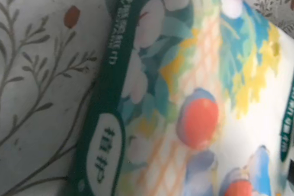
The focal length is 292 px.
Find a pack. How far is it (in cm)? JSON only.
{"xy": [183, 130], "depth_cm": 9.8}
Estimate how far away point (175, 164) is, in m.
0.10
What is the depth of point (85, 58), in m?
0.13
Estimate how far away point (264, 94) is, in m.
0.12
